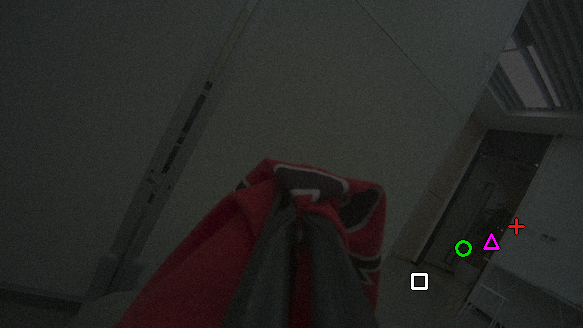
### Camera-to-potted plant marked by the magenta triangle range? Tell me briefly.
Close to 10.9ft.

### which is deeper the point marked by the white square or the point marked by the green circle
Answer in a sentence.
The farther one is the point marked by the green circle.

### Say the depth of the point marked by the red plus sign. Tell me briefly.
Its depth is about 8.1ft.

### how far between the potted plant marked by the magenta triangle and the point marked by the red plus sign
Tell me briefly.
I get 3.6ft.

